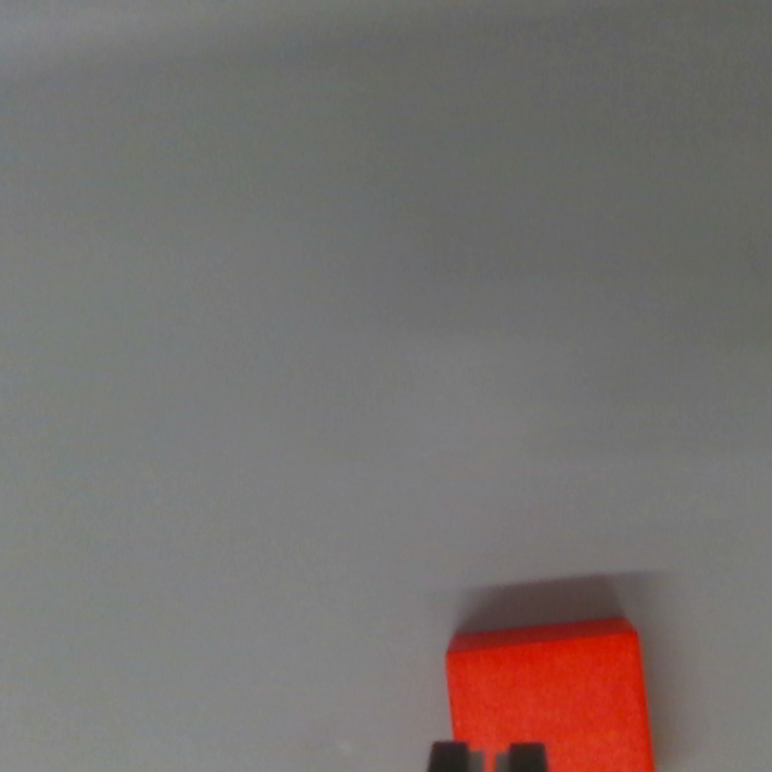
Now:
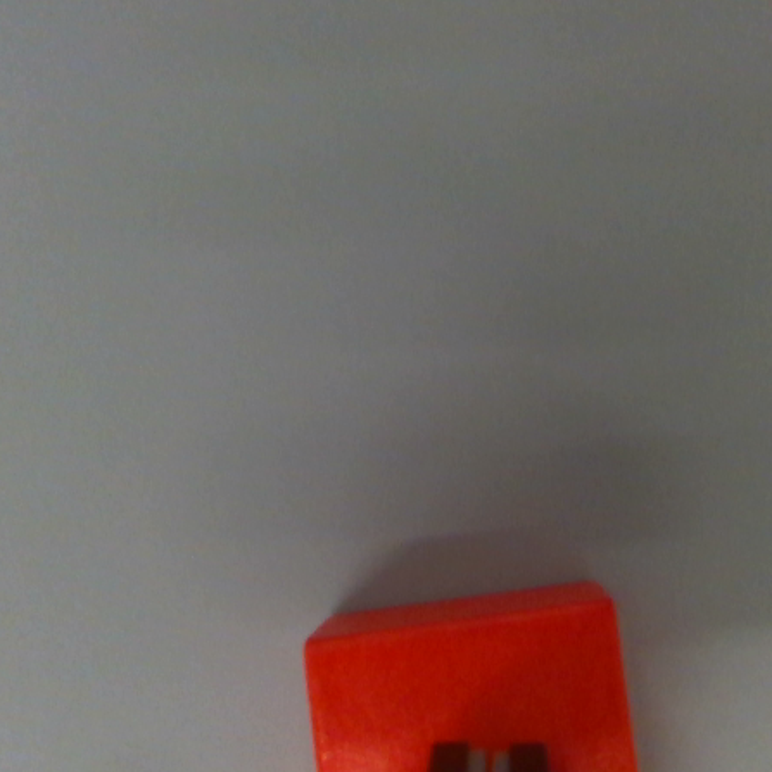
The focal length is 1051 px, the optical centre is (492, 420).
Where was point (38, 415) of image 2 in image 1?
[271, 502]
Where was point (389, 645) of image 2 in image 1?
[498, 656]
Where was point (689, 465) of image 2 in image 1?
[688, 543]
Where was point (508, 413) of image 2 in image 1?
[571, 507]
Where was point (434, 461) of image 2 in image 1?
[522, 537]
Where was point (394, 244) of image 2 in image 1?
[499, 396]
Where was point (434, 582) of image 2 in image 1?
[521, 616]
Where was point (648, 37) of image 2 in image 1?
[666, 267]
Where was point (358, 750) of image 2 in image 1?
[478, 720]
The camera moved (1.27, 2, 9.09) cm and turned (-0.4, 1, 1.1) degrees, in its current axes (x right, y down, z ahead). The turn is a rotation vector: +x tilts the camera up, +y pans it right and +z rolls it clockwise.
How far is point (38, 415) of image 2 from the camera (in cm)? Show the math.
Match in image 1: (271, 502)
Lens distortion: small
Corrected for the turn = (271, 502) rotated by (0.4, -1, -1.1) degrees = (253, 499)
Parallax in x = 253 − 38 = 215 px
Pixels from centre = 253 − 492 = -239 px
Depth = (focal length × move right − pixels from centre × move ahead) / parallax = (1051 × 1.27 − (-239) × 9.09) / 215 = (1334.77 − (-2172.51)) / 215 = 3507.28 / 215 = 16.3 cm
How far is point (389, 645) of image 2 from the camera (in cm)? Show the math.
Match in image 1: (498, 656)
Lens distortion: small
Corrected for the turn = (498, 656) rotated by (0.4, -1, -1.1) degrees = (484, 648)
Parallax in x = 484 − 389 = 95 px
Pixels from centre = 484 − 492 = -8 px
Depth = (focal length × move right − pixels from centre × move ahead) / parallax = (1051 × 1.27 − (-8) × 9.09) / 95 = (1334.77 − (-72.72)) / 95 = 1407.49 / 95 = 14.8 cm
